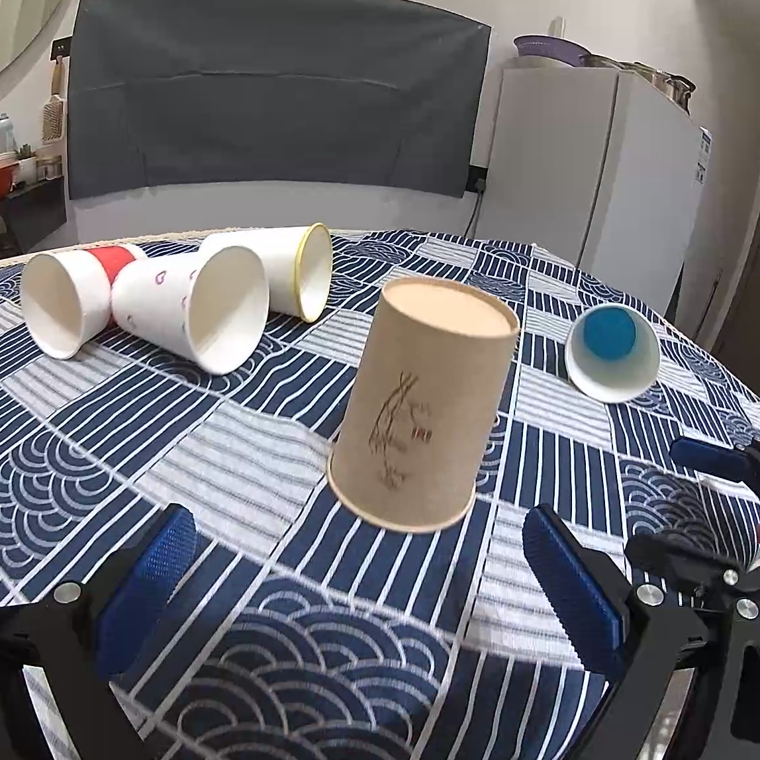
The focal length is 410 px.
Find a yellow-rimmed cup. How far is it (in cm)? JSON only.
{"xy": [297, 256], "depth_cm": 25.0}
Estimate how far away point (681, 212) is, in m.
0.769
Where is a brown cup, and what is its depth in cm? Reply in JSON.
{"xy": [418, 420], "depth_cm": 13.5}
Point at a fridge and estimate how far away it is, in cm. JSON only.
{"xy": [598, 167], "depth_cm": 71.5}
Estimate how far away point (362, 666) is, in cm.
11.1
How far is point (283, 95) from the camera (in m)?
0.818
